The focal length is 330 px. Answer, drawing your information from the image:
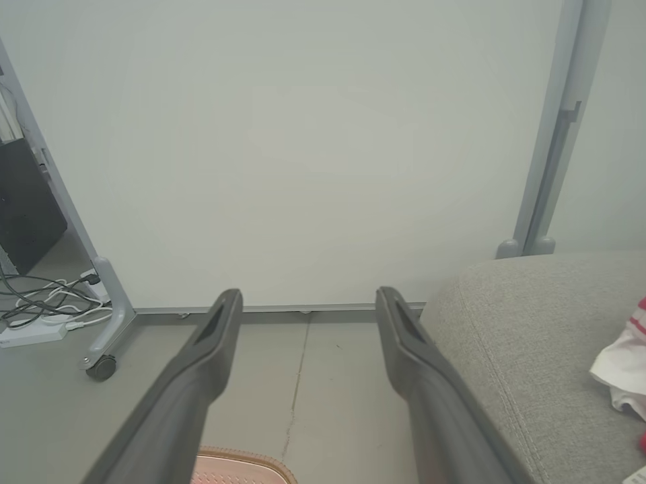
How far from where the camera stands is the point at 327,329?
2.799 feet

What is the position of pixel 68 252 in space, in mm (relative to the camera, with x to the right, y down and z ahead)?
(-1155, 45, 1426)

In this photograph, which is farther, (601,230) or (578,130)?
(601,230)

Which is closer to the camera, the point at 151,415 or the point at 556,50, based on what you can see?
the point at 151,415

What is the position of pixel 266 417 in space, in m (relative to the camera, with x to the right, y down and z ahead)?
(-0.114, 0.355, 0.633)

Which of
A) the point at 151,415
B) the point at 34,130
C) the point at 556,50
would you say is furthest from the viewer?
the point at 34,130

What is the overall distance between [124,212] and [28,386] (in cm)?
50.8

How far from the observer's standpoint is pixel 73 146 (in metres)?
0.658

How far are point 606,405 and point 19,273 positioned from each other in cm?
173.1

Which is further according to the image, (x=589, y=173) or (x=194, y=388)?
(x=589, y=173)

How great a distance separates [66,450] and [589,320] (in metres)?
0.878

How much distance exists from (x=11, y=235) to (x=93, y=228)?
843 mm

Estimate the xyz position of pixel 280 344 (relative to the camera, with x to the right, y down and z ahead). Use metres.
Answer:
(-0.108, 0.262, 0.817)

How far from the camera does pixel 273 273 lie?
78.7 centimetres

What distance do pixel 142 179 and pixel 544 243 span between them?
858 mm

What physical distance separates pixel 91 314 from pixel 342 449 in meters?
0.876

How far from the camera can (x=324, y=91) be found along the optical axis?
1.974 feet

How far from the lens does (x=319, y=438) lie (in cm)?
58.9

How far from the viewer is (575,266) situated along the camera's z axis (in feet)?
1.349

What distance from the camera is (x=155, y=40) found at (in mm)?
570

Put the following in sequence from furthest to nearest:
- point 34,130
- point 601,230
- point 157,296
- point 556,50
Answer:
point 157,296, point 601,230, point 34,130, point 556,50

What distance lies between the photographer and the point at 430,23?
551 mm

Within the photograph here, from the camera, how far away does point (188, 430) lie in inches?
2.50
